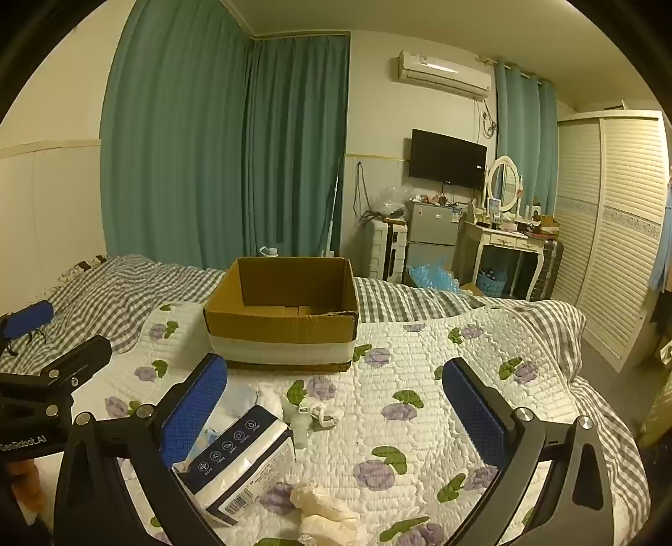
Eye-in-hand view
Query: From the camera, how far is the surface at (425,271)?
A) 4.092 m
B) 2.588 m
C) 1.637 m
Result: C
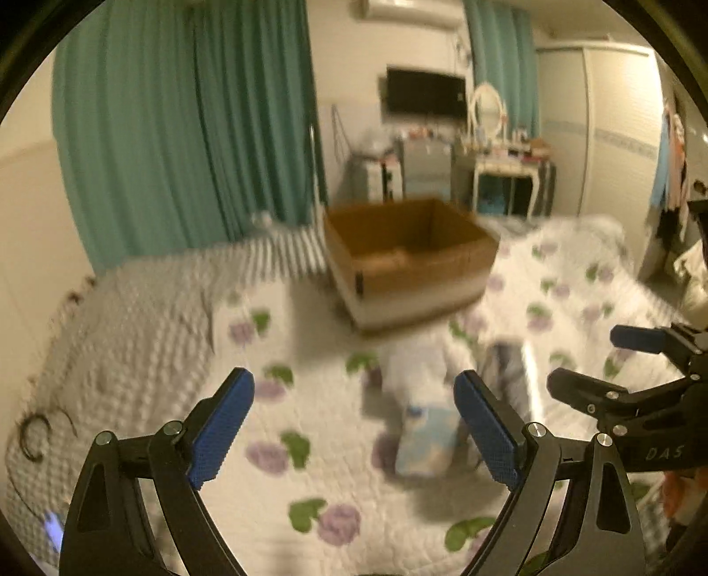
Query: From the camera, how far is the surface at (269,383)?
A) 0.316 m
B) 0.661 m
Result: A
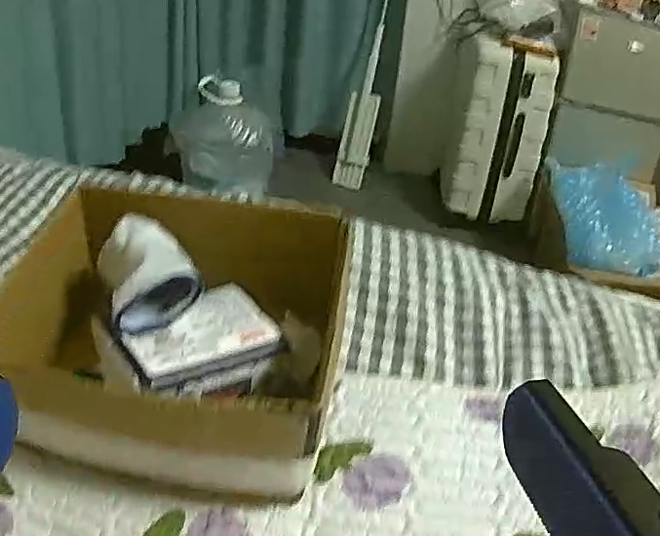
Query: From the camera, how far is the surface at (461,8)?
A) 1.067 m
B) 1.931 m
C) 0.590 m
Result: B
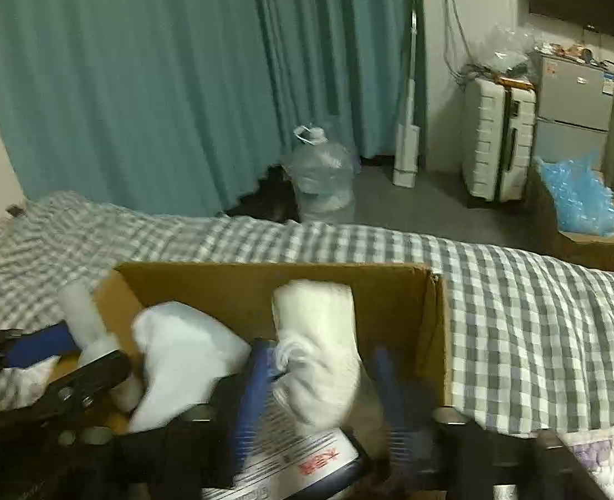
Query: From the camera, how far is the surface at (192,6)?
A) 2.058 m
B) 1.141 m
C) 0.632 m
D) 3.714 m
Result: B
